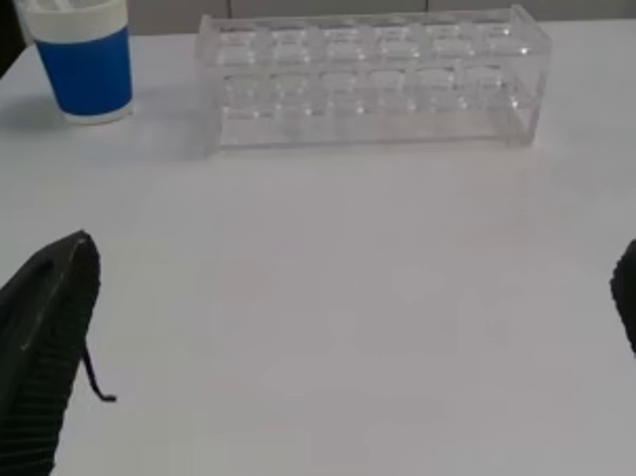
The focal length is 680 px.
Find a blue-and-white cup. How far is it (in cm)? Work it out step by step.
Position in the image: (78, 34)
Endpoints: (38, 54), (128, 49)
Apparent size = √((128 - 38)² + (54 - 49)²) = 90 px
Real size ≈ 6.5 cm
Distance = focal length × real size / apparent size = 680 × 6.5 / 90 = 49.1 cm
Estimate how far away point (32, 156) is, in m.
0.496
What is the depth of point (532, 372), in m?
0.322
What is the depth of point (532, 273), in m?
0.377
